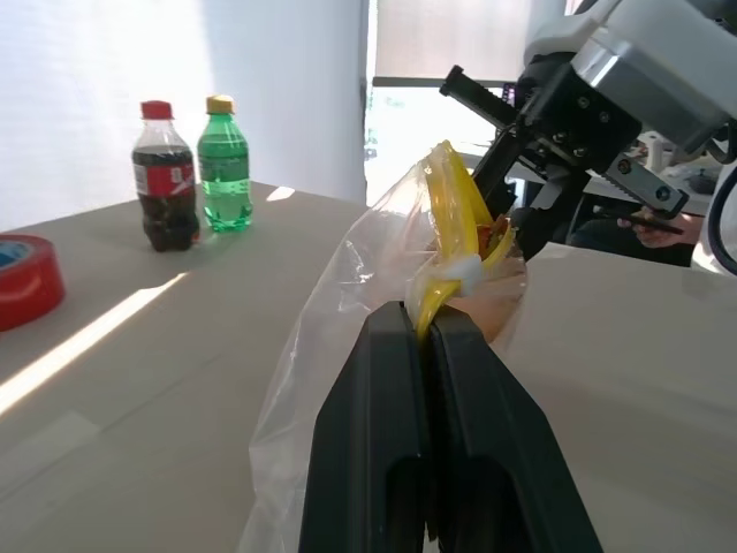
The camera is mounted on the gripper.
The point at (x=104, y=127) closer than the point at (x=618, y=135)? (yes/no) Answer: No.
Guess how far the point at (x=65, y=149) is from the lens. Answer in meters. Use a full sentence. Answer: The range from the camera to the point at (x=65, y=149) is 0.784m.
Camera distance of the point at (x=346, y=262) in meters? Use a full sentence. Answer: The point at (x=346, y=262) appears at a camera distance of 0.144m.
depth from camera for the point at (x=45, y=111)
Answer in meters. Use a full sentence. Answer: In camera coordinates, the point at (x=45, y=111) has a depth of 0.743m.
